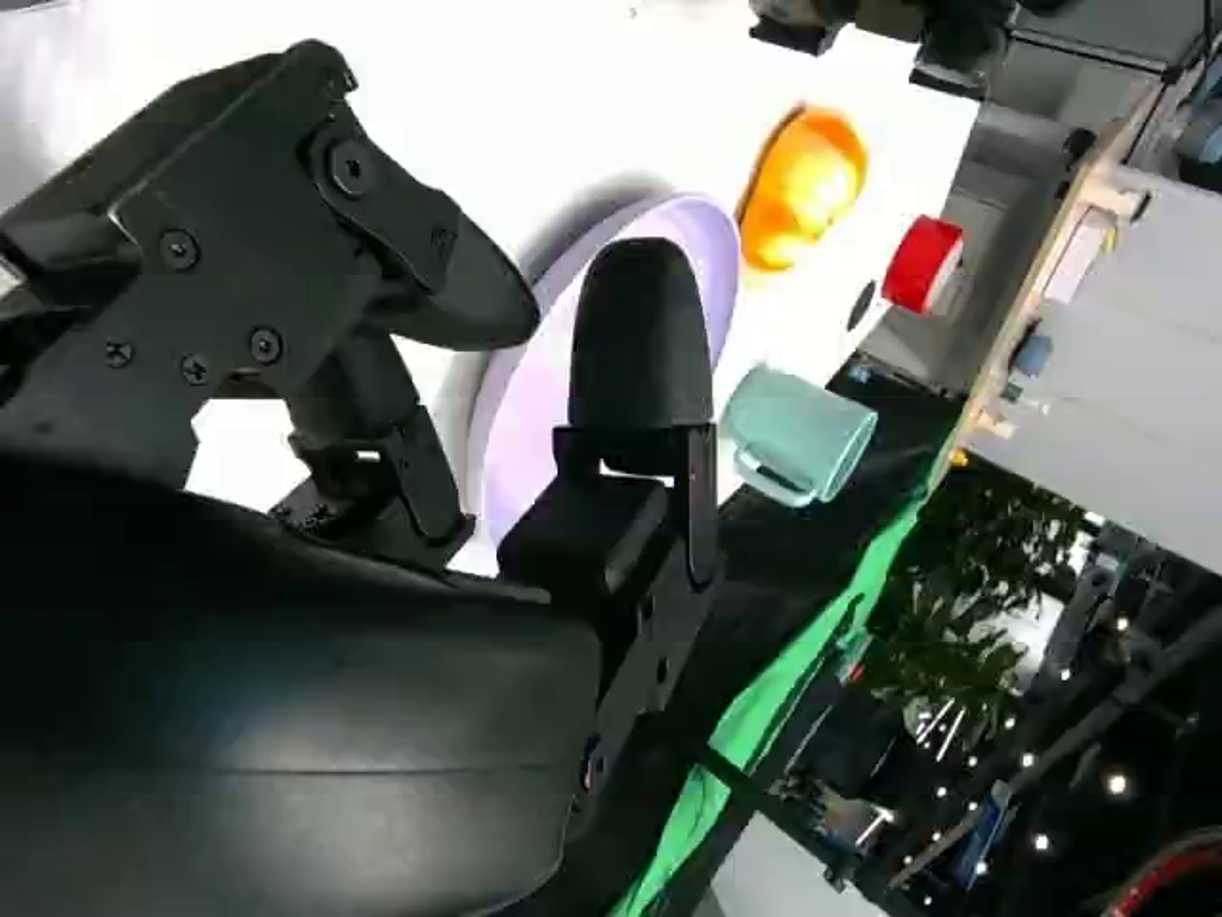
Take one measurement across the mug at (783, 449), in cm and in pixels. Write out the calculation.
Actual size ≈ 9.1 cm
Edges: (762, 494), (815, 386)
Apparent size = √((815 - 762)² + (494 - 386)²) = 120 px
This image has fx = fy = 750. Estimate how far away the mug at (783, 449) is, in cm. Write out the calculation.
Distance = focal length × actual size / apparent size = 750 × 9.1 / 120 = 56.9 cm
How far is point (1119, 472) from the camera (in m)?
2.302
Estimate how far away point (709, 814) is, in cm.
93.5
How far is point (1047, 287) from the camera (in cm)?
198.3
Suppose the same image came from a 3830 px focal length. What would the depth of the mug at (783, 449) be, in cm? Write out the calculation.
Distance = focal length × actual size / apparent size = 3830 × 9.1 / 120 = 290.4 cm
